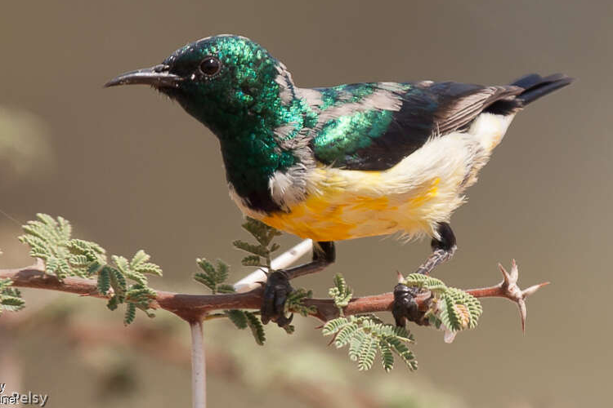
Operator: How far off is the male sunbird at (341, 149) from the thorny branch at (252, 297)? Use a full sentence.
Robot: As the crow flies, the thorny branch at (252, 297) to the male sunbird at (341, 149) is 4 cm.
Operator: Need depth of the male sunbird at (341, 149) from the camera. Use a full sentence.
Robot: The male sunbird at (341, 149) appears at a camera distance of 25 cm.
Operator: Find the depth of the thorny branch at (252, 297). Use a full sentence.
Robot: The photo places the thorny branch at (252, 297) at a depth of 22 cm.
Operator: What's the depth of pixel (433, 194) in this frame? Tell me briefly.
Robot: Pixel (433, 194) has a depth from the camera of 26 cm.
